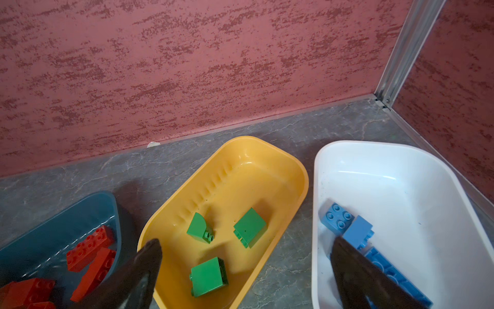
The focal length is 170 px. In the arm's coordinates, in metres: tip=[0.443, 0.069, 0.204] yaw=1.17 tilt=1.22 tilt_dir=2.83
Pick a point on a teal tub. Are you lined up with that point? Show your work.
Teal tub: at (80, 211)
Spot straight below the gripper: (274, 290)
Gap right in the image ≈ -0.322 m
Gap up in the image ≈ 0.107 m
Image right, in the arm's axes = (cos(yaw), sin(yaw)) = (cos(1.17), sin(1.17)) = (0.390, 0.921)
Image up, in the arm's axes = (-sin(yaw), cos(yaw)) = (-0.921, 0.390)
Move = gap right × image right + gap up × image up = -0.322 × (0.390, 0.921) + 0.107 × (-0.921, 0.390) = (-0.224, -0.255) m
Goal = tip + move = (0.443, 0.069) + (-0.224, -0.255) = (0.219, -0.186) m
Length of the move = √((-0.224)² + (-0.255)²) = 0.339 m
Lined up (within 0.02 m)? 0.339 ≥ 0.02, so no
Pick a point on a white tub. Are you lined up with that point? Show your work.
White tub: at (400, 192)
Spot straight below the gripper: (274, 290)
Gap right in the image ≈ 0.213 m
Gap up in the image ≈ 0.109 m
Image right, in the arm's axes = (cos(yaw), sin(yaw)) = (cos(1.17), sin(1.17)) = (0.390, 0.921)
Image up, in the arm's axes = (-sin(yaw), cos(yaw)) = (-0.921, 0.390)
Move = gap right × image right + gap up × image up = 0.213 × (0.390, 0.921) + 0.109 × (-0.921, 0.390) = (-0.017, 0.239) m
Goal = tip + move = (0.443, 0.069) + (-0.017, 0.239) = (0.426, 0.308) m
Length of the move = √((-0.017)² + 0.239²) = 0.240 m
Lined up (within 0.02 m)? 0.240 ≥ 0.02, so no
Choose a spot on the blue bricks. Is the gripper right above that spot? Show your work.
Blue bricks: at (337, 219)
Spot straight below the gripper: (274, 290)
Gap right in the image ≈ 0.102 m
Gap up in the image ≈ 0.072 m
Image right, in the arm's axes = (cos(yaw), sin(yaw)) = (cos(1.17), sin(1.17)) = (0.390, 0.921)
Image up, in the arm's axes = (-sin(yaw), cos(yaw)) = (-0.921, 0.390)
Move = gap right × image right + gap up × image up = 0.102 × (0.390, 0.921) + 0.072 × (-0.921, 0.390) = (-0.027, 0.122) m
Goal = tip + move = (0.443, 0.069) + (-0.027, 0.122) = (0.416, 0.191) m
Length of the move = √((-0.027)² + 0.122²) = 0.125 m
Lined up (within 0.02 m)? 0.125 ≥ 0.02, so no
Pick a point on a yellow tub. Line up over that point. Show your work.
Yellow tub: at (240, 171)
Spot straight below the gripper: (274, 290)
Gap right in the image ≈ -0.043 m
Gap up in the image ≈ 0.179 m
Image right, in the arm's axes = (cos(yaw), sin(yaw)) = (cos(1.17), sin(1.17)) = (0.390, 0.921)
Image up, in the arm's axes = (-sin(yaw), cos(yaw)) = (-0.921, 0.390)
Move = gap right × image right + gap up × image up = -0.043 × (0.390, 0.921) + 0.179 × (-0.921, 0.390) = (-0.182, 0.030) m
Goal = tip + move = (0.443, 0.069) + (-0.182, 0.030) = (0.261, 0.099) m
Length of the move = √((-0.182)² + 0.030²) = 0.184 m
Lined up already (within 0.02 m)? 0.184 ≥ 0.02, so no
